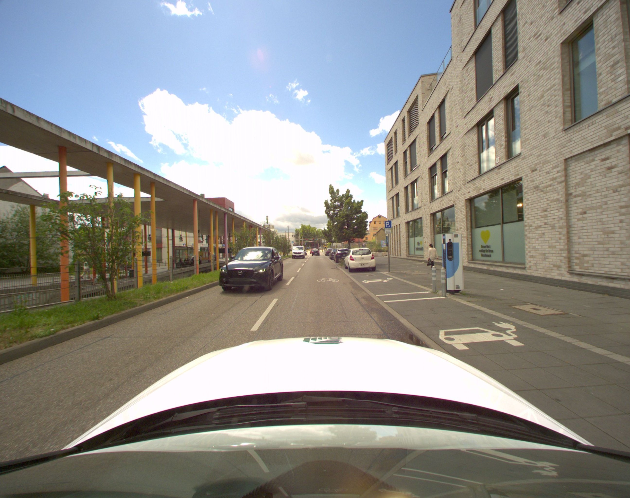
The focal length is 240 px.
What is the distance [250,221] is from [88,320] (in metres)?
27.9

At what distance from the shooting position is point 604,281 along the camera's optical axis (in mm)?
5916

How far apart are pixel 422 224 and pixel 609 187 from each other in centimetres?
1322

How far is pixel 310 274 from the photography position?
1402cm

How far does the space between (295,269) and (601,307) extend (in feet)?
48.0

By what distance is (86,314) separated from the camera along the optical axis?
4964mm

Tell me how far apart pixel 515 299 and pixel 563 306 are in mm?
932

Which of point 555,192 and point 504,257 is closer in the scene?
point 555,192

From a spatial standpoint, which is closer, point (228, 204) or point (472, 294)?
point (472, 294)

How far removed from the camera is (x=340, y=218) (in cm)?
1924

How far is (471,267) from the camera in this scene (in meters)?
12.2

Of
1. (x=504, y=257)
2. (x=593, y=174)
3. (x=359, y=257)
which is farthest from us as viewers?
(x=359, y=257)

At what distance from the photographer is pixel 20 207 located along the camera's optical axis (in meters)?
29.8

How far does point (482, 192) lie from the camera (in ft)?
35.9

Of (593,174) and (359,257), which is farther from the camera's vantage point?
(359,257)

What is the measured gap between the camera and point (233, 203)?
7159cm

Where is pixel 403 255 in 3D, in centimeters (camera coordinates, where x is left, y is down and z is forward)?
(-855, 85, 2411)

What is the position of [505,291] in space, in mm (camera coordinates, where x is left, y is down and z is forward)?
(-5497, 1270, 6950)

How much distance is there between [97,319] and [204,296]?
10.5 ft

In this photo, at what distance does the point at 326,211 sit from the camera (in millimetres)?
20361

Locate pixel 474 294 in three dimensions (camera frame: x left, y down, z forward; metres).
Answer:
(-4.52, 1.34, 6.85)

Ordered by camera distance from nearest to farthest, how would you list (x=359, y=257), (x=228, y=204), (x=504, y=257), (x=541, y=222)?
1. (x=541, y=222)
2. (x=504, y=257)
3. (x=359, y=257)
4. (x=228, y=204)

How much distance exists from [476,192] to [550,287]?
5.83 metres
